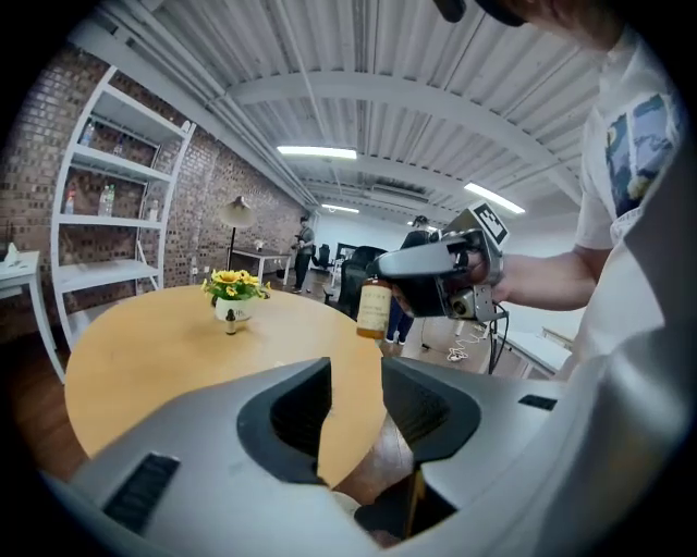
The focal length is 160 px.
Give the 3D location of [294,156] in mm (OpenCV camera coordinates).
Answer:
(-1221, -2503, 2936)

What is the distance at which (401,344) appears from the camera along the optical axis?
7.159 ft

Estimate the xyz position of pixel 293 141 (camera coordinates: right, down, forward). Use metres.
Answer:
(-1.166, -2.630, 2.640)

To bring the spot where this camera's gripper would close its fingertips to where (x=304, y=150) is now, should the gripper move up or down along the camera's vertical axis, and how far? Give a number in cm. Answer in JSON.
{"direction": "up", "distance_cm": 182.7}

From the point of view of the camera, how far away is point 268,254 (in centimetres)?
303.1

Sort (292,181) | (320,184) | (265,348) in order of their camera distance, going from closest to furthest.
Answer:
1. (265,348)
2. (292,181)
3. (320,184)

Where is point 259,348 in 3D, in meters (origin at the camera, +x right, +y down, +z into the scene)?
(-0.267, 0.218, 0.413)

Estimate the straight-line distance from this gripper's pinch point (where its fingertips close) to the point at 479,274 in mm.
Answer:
152

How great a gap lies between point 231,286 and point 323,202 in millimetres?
5137

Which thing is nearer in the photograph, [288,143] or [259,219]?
[288,143]

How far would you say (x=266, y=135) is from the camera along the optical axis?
92.81 inches

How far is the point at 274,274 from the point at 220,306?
164.69 inches

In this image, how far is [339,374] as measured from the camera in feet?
1.295

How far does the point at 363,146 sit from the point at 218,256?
327.9 cm

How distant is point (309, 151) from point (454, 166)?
2.528 meters

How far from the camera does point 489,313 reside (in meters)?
0.156

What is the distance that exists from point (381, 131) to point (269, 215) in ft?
10.341

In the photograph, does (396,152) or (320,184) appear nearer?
(396,152)

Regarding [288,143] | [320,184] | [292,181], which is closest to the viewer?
[288,143]

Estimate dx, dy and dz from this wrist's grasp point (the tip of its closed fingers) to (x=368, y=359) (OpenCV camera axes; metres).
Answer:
(0.045, 0.222, 0.377)

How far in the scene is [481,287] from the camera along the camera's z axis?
16.0 cm

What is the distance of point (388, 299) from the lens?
0.154m

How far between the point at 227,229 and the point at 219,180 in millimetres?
863

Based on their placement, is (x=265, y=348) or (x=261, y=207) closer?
(x=265, y=348)

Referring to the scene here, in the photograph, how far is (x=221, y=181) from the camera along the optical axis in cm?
203.2

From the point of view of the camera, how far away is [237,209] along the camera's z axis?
0.539 m

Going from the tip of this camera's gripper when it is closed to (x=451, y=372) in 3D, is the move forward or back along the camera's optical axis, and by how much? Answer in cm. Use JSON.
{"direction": "back", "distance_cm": 4.6}
